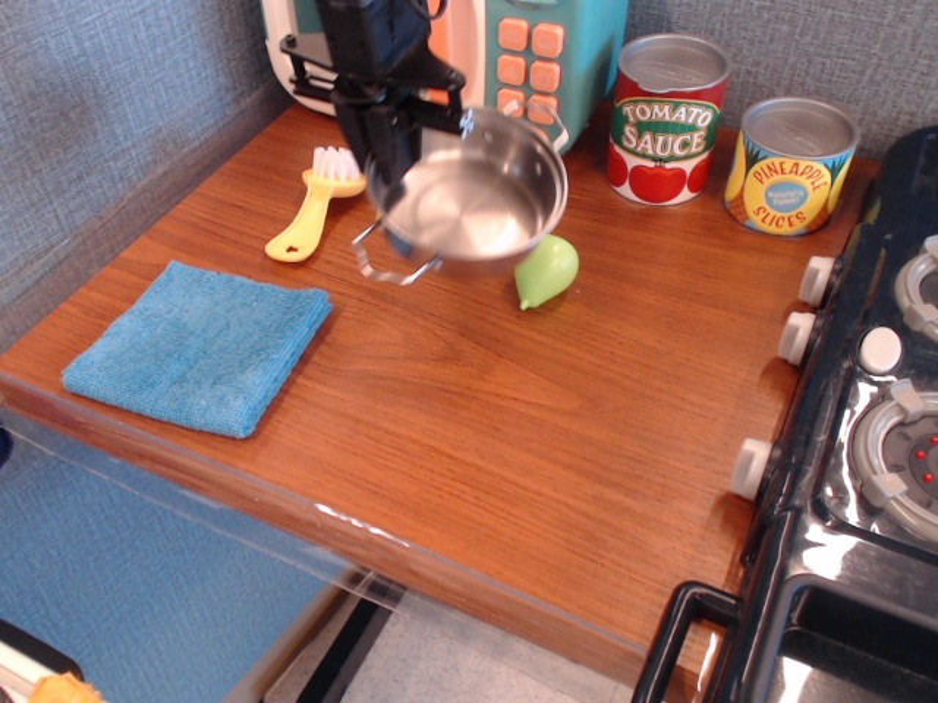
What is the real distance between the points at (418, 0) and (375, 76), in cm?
4.2
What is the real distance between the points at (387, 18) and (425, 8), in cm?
2.9
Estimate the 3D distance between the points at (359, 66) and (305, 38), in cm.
5.0
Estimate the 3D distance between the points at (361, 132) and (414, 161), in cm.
3.1
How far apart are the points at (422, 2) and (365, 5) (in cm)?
4.3
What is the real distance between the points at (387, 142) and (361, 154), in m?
0.024
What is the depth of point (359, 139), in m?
0.438
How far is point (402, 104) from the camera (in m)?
0.412
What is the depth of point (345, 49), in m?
0.399
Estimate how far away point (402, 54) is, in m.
0.410
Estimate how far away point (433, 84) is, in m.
0.391
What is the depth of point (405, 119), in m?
0.418
